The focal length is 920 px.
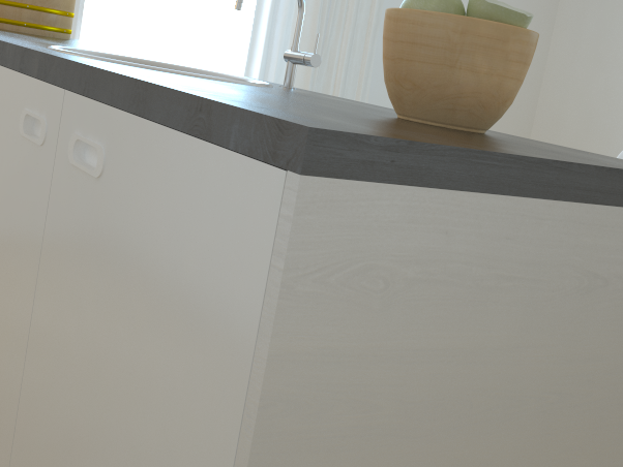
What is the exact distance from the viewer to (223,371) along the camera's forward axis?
32.8 inches

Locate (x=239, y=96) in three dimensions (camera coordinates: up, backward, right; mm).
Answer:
(157, -1039, -82)

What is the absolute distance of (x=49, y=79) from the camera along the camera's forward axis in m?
1.28

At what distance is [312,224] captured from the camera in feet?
2.51

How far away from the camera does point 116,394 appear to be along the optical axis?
102 cm

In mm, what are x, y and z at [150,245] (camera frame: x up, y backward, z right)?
(-13, -973, -172)

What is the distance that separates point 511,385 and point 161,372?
0.36 metres

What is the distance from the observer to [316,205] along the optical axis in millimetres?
761

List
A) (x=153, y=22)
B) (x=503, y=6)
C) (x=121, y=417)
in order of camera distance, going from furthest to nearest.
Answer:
1. (x=153, y=22)
2. (x=503, y=6)
3. (x=121, y=417)

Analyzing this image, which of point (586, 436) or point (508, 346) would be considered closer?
point (508, 346)

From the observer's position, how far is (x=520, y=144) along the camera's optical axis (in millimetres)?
1113

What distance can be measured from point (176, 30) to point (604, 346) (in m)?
3.69

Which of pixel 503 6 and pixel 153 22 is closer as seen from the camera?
pixel 503 6

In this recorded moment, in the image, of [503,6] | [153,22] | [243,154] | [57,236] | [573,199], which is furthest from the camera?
[153,22]

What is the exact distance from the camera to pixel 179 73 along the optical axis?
141cm

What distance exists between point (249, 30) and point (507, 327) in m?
3.90

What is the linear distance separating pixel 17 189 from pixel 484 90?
71 cm

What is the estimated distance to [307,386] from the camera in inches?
31.7

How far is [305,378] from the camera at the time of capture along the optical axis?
80 cm

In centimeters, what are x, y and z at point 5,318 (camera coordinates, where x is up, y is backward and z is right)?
(-13, -138, -46)

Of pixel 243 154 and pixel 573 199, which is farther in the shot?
pixel 573 199

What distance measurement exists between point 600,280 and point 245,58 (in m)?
3.84

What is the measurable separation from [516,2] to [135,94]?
4.80 m
